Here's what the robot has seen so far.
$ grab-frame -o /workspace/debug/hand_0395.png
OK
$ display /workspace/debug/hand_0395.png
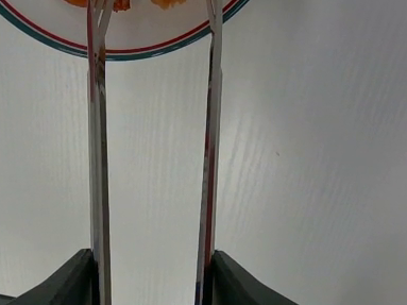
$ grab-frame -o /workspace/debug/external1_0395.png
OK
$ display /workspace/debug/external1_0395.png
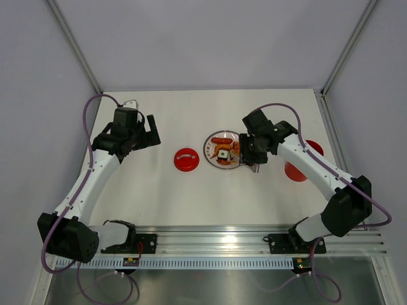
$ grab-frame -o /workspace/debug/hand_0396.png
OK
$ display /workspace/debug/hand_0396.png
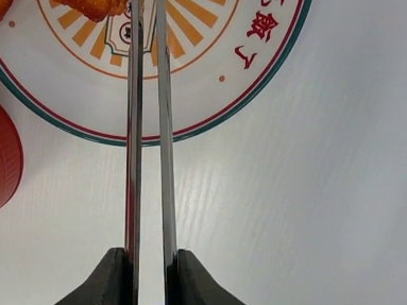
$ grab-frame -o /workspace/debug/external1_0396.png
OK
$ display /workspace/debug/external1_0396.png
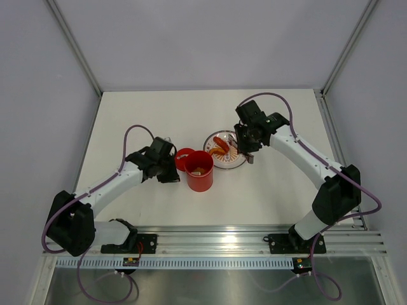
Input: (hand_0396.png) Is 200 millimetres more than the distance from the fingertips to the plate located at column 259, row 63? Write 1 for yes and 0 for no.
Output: 1
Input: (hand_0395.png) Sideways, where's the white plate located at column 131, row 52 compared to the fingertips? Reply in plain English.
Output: Best guess: 12 millimetres to the left.
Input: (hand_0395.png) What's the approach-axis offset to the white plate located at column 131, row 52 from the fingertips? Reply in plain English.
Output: About 135 millimetres along the axis.
